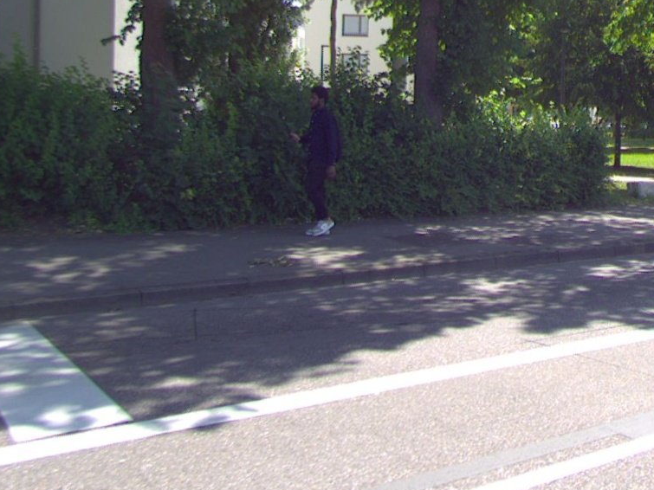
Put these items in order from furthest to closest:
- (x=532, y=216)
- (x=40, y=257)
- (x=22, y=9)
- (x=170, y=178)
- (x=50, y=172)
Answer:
(x=22, y=9) > (x=532, y=216) > (x=170, y=178) > (x=50, y=172) > (x=40, y=257)

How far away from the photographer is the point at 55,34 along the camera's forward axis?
34269 mm

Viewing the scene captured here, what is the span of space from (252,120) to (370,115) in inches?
117

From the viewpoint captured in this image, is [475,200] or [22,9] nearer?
[475,200]

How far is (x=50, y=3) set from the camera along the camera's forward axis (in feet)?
112

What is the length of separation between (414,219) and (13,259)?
217 inches

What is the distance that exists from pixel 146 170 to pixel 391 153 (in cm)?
365

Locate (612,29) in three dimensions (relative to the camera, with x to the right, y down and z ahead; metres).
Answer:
(6.92, -5.01, 19.84)

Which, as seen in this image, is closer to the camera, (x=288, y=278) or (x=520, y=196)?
(x=288, y=278)

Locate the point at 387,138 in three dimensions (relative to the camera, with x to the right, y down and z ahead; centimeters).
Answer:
(92, -155, 1296)

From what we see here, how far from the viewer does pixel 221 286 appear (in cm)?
847

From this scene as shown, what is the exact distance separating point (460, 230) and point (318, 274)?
10.9 feet

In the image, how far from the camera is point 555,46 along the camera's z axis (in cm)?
2990

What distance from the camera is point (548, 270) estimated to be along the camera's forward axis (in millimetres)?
9475

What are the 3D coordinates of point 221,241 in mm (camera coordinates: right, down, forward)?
(-1172, -48, 10448)

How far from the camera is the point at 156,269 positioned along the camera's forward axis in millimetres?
8896

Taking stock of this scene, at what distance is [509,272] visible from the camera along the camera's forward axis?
9478 mm

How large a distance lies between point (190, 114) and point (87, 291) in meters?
6.83

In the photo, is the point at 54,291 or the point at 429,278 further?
the point at 429,278

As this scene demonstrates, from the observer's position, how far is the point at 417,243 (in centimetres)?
1048

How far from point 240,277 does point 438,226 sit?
4.09m

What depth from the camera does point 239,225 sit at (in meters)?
11.9

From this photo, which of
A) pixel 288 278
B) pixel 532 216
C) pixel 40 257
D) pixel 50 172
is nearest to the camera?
pixel 288 278
